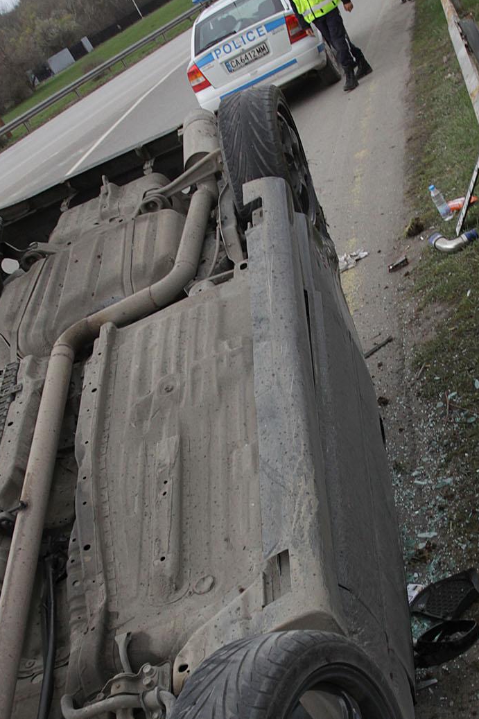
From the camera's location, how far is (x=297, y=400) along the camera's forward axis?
127 inches

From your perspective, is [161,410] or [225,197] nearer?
[161,410]

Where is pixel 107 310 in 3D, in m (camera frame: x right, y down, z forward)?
(-0.60, -0.21, 4.60)

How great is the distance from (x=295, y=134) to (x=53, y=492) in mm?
2741

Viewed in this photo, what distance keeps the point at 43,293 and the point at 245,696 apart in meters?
3.54

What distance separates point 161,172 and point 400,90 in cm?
545

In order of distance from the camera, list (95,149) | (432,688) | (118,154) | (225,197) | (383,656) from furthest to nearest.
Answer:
(95,149) → (118,154) → (225,197) → (432,688) → (383,656)

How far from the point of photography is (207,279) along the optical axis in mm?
4564

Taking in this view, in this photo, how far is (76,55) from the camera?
49.2 meters

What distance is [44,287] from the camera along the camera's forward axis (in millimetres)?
5334

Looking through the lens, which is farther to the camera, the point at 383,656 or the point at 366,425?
the point at 366,425

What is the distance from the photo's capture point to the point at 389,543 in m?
3.51

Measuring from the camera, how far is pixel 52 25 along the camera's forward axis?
5309cm

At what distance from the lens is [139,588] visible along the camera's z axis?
3.18 meters

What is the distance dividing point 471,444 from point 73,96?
2659 cm

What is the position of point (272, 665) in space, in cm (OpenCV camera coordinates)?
(7, 67, 212)

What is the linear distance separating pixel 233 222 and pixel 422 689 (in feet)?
8.14

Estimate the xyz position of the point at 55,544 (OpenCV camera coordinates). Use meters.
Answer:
(-0.68, 0.68, 3.64)

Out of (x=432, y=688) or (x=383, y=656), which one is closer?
(x=383, y=656)

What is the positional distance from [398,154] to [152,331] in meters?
5.55

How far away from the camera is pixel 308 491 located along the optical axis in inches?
115

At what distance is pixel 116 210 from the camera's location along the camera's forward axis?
19.6ft

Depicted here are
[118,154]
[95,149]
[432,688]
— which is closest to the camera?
[432,688]
